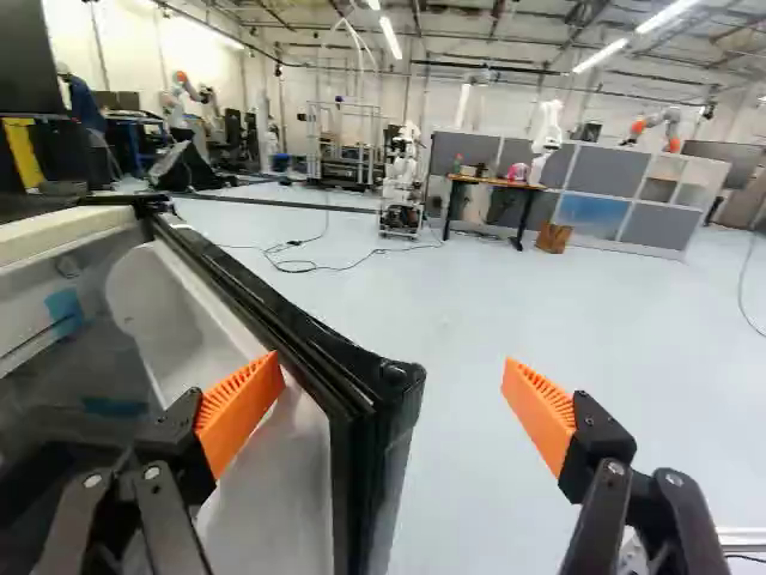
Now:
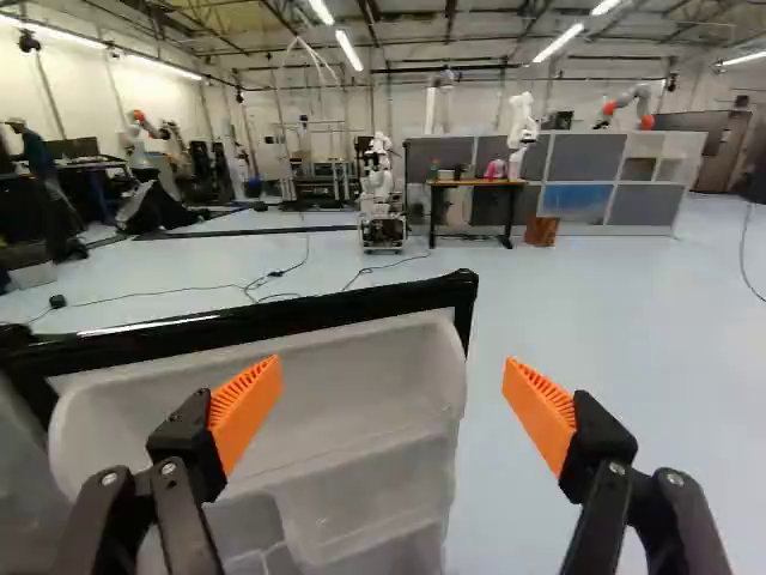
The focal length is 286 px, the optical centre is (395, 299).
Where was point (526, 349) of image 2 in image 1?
[515, 336]
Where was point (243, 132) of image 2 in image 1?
[277, 106]
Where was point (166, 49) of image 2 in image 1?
[214, 15]
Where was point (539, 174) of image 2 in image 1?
[559, 182]
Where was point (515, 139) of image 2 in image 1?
[539, 144]
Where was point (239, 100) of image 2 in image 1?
[278, 73]
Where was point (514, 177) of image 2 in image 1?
[533, 182]
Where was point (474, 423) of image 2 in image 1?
[456, 386]
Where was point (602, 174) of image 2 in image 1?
[621, 190]
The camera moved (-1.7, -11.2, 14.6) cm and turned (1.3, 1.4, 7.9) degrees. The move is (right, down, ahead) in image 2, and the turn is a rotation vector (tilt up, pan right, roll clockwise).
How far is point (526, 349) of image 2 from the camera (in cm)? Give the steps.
Same point in image 1: (515, 336)
Lens distortion: small
Without the rotation = (515, 336) rotated by (-1.3, -1.4, -7.9) degrees = (512, 326)
Disparity in y = 326 - 349 = -23 px
Pixels from centre = 326 - 299 = 27 px
Depth = (focal length × move down - pixels from centre × move ahead) / disparity = (286 × (-11.2) - 27 × 14.6) / (-23) = (-3203.2 - 394.2) / (-23) = -3597.4 / (-23) = 156.4 cm
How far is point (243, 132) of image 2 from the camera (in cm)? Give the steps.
Same point in image 1: (277, 106)
Lens distortion: small
Without the rotation = (277, 106) rotated by (-1.3, -1.4, -7.9) degrees = (245, 131)
Disparity in x = 245 - 243 = 2 px, too small to triangulate
Depth ≈ 750.5 cm
